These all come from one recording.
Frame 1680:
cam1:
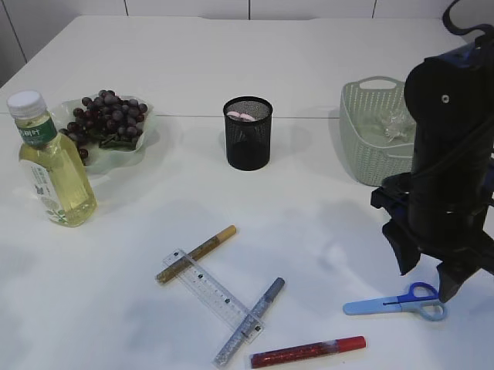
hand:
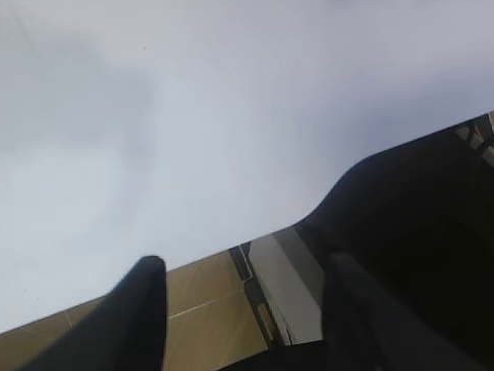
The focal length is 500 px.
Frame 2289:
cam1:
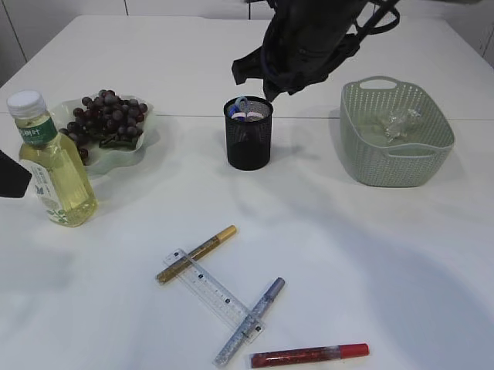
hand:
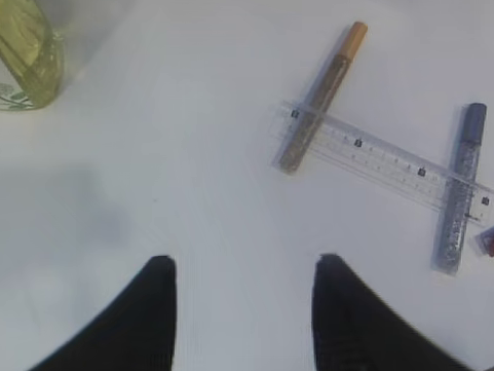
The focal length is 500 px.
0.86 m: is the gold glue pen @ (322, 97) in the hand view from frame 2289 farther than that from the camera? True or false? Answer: False.
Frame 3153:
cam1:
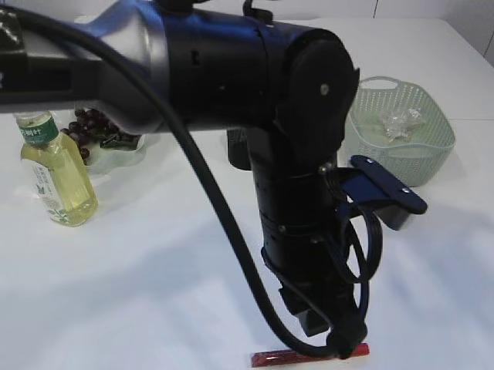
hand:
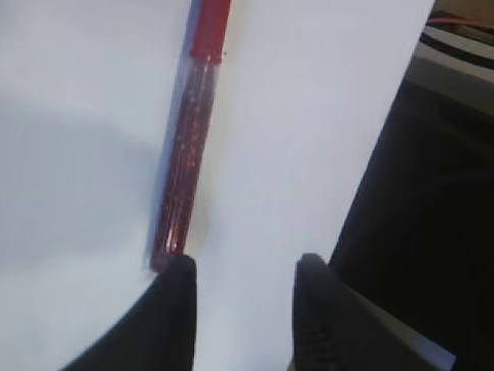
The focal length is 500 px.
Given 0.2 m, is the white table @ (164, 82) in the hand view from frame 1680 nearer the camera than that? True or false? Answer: False.
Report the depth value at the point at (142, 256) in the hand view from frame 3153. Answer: 0.229 m.
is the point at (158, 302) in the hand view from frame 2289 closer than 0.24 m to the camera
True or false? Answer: True.
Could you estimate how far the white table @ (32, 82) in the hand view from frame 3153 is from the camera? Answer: 0.198 m.
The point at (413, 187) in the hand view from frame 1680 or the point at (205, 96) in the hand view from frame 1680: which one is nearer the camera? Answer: The point at (205, 96) in the hand view from frame 1680.
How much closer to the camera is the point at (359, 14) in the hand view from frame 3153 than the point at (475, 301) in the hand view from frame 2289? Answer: 0.152 m.
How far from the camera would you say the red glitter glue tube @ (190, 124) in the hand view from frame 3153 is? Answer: 0.204 m.
